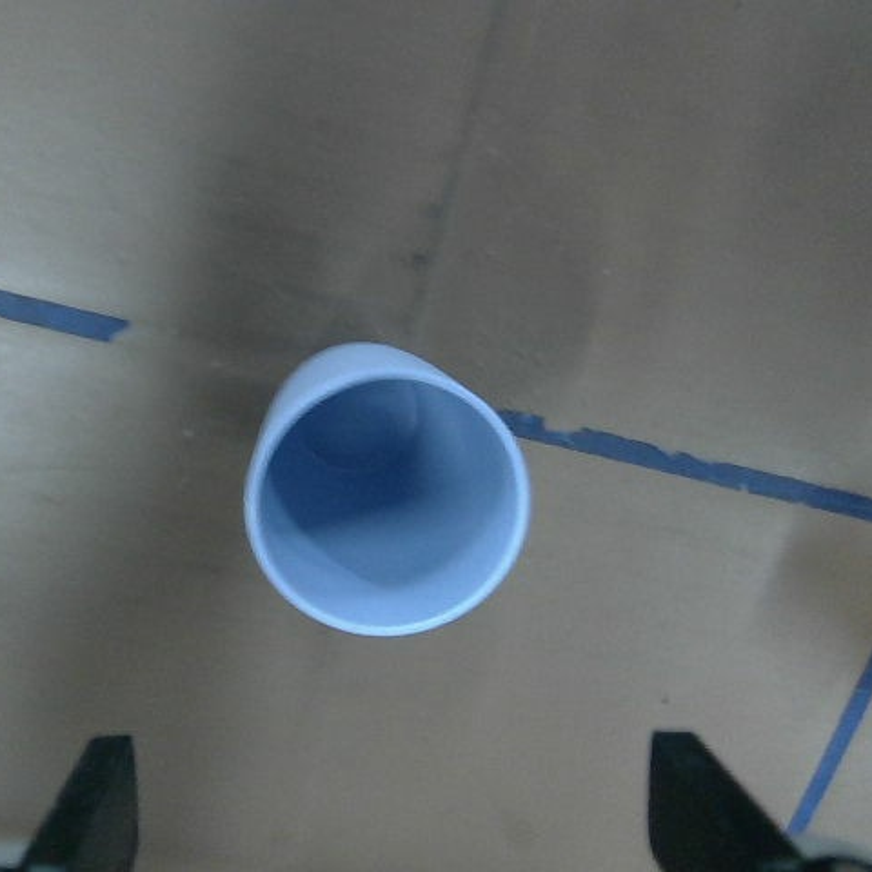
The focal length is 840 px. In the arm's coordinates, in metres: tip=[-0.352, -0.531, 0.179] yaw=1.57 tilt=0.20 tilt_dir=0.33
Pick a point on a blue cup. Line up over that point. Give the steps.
Blue cup: pixel (389, 480)
Spot straight below the gripper: (333, 452)
Offset right in the image: about 0.021 m
Offset up in the image: about -0.010 m
Image right, in the arm's axes = (cos(yaw), sin(yaw)) = (cos(1.57), sin(1.57)) = (0.001, 1.000)
Image up, in the arm's axes = (-sin(yaw), cos(yaw)) = (-1.000, 0.001)
Move = offset right * image right + offset up * image up = 0.021 * (0.001, 1.000) + (-0.010) * (-1.000, 0.001) = (0.010, 0.021) m
New position = tip + move = (-0.352, -0.531) + (0.010, 0.021) = (-0.342, -0.510) m
Distance to move = sqrt(0.010^2 + 0.021^2) = 0.023 m
Lined up already (within 0.02 m)? 0.023 >= 0.02, so no
